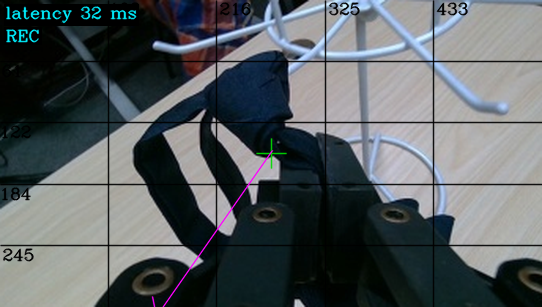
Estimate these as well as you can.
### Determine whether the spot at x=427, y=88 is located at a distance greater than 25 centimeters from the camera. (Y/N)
Y

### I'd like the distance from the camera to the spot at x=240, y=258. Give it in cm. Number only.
6.3

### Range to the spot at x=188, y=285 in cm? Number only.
6.2

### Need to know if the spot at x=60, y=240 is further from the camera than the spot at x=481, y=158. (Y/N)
Y

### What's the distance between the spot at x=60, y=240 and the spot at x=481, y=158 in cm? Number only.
44.5

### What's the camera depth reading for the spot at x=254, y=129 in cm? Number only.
10.7

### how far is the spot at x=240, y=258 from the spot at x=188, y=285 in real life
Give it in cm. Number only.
1.0

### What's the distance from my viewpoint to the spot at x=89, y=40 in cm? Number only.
174.2

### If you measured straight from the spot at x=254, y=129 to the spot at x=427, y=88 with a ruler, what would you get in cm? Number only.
35.2

